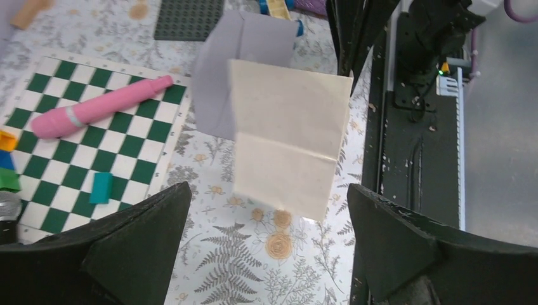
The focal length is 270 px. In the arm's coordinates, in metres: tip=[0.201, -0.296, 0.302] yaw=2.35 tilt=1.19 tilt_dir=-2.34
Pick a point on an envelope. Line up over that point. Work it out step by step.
Envelope: at (251, 36)
Where the gripper would land: (275, 226)
Offset right in the image ≈ -0.039 m
Offset up in the image ≈ 0.307 m
Image right, in the arm's axes = (cos(yaw), sin(yaw)) = (cos(2.35), sin(2.35)) = (-0.703, 0.711)
Image up, in the arm's axes = (-sin(yaw), cos(yaw)) = (-0.711, -0.703)
Move = offset right × image right + offset up × image up = -0.039 × (-0.703, 0.711) + 0.307 × (-0.711, -0.703) = (-0.191, -0.244) m
Target = tip + move = (0.201, -0.296) + (-0.191, -0.244) = (0.010, -0.540) m
Length of the move = √((-0.191)² + (-0.244)²) = 0.310 m
Lined up to begin with (within 0.02 m)? 0.310 ≥ 0.02, so no
